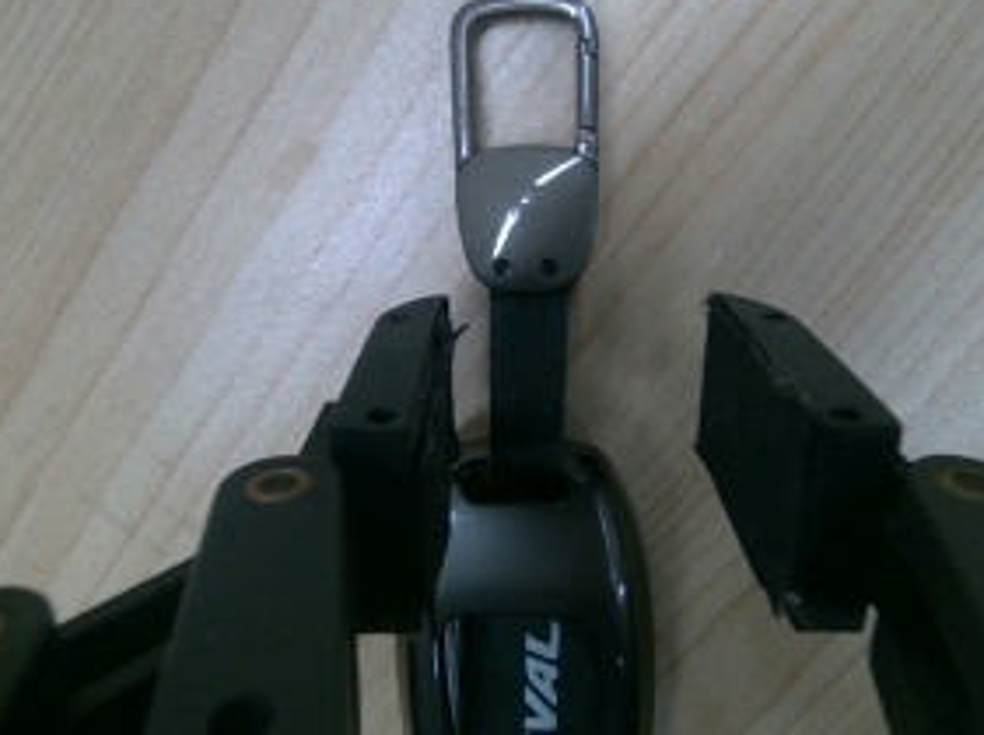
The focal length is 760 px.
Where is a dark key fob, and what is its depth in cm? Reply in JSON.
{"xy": [530, 659], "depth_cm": 9.8}
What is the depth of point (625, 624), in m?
0.10
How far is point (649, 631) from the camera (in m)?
0.10
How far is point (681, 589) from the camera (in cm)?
13.1
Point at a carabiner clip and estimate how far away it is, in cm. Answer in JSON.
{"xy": [523, 183], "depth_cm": 11.1}
